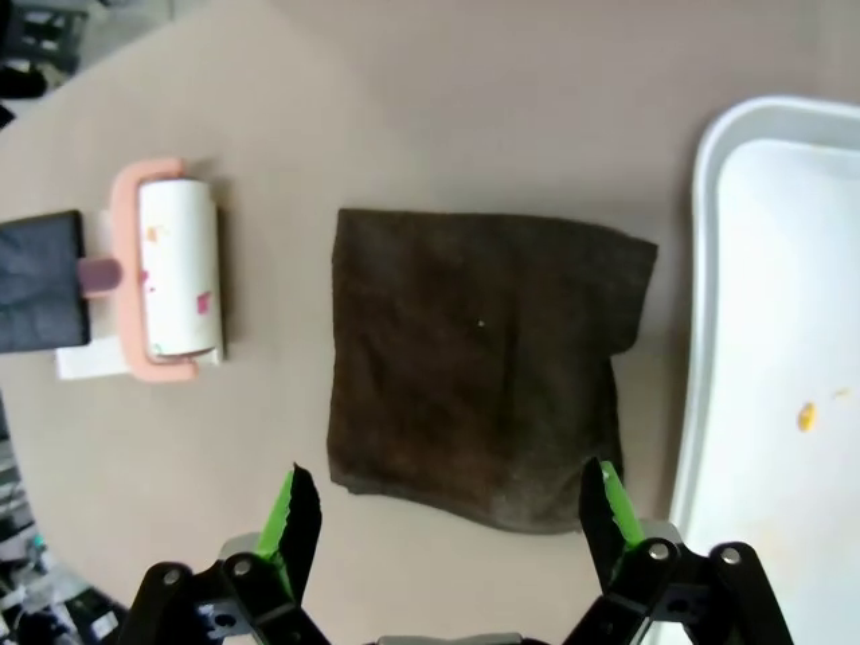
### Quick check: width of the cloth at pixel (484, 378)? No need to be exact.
About 0.15 meters.

